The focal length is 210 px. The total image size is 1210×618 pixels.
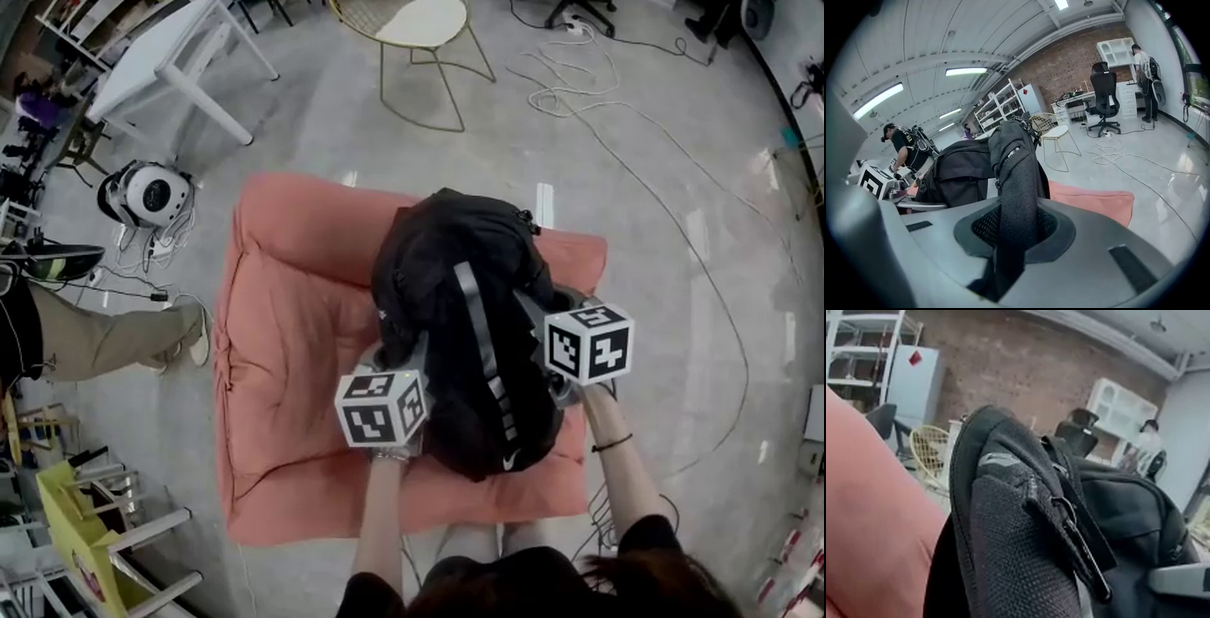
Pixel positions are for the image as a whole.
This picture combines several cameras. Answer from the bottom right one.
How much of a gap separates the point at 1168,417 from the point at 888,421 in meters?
3.97

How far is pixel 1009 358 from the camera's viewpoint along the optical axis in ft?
10.48

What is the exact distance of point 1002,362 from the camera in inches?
125.74

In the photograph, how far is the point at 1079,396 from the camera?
11.053 feet

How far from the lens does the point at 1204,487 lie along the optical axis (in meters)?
2.42

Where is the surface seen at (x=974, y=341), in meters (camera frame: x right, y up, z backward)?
(-0.610, 1.811, -3.102)

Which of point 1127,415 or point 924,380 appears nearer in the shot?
point 924,380

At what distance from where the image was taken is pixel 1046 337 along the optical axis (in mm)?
3171

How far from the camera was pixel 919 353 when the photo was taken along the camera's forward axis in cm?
248.0

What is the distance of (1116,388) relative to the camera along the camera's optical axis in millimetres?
3078

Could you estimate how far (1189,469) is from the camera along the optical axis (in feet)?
8.39

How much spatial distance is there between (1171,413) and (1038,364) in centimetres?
221.7

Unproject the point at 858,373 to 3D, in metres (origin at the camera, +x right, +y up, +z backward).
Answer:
(-2.364, 1.534, -2.925)

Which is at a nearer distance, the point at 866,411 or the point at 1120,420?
the point at 866,411

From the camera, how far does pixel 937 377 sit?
9.146 ft

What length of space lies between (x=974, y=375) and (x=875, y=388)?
1349 mm

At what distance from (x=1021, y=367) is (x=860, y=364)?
2402mm

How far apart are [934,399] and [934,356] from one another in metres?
0.62

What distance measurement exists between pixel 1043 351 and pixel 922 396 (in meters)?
1.83

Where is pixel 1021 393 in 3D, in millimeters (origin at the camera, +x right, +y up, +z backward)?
(42, 1055, -3299)

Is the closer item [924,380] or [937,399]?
[924,380]
